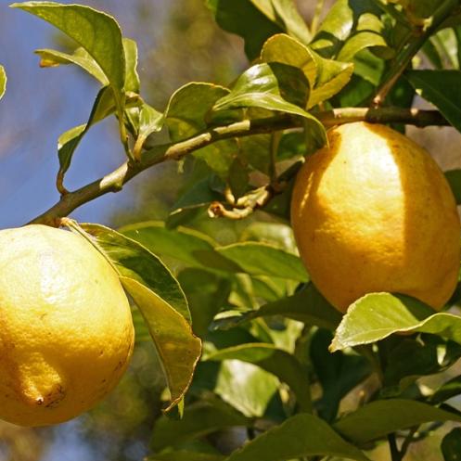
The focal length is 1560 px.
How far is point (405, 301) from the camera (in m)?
0.605
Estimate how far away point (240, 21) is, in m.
0.720
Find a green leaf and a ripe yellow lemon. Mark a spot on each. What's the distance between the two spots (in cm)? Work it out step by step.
Green leaf: at (154, 304), depth ≈ 57.3 cm
Ripe yellow lemon: at (377, 219), depth ≈ 60.7 cm
Gap across the image ≈ 9.0 cm
Depth gap = 60.7 - 57.3 = 3.4 cm
Straight-line distance = sqrt(gap across the image^2 + depth gap^2) = sqrt(9.0^2 + 3.4^2) = 9.6 cm
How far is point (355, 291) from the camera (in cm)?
61.4
